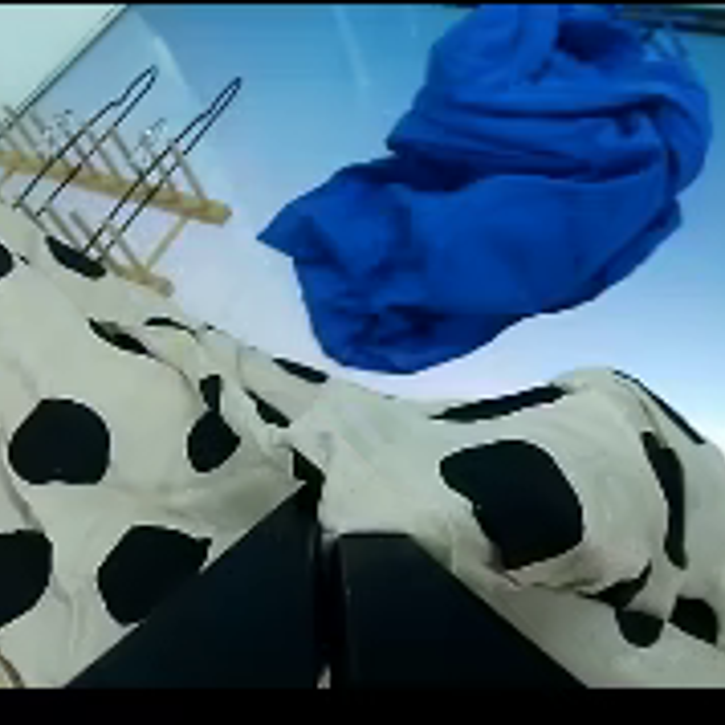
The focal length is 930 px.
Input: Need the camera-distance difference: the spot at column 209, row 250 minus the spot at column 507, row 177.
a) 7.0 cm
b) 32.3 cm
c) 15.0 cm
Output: c
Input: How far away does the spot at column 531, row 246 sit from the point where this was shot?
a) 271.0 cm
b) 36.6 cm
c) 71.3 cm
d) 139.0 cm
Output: c
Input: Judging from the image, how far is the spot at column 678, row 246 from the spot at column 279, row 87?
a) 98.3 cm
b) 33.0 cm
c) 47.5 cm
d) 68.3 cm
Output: c
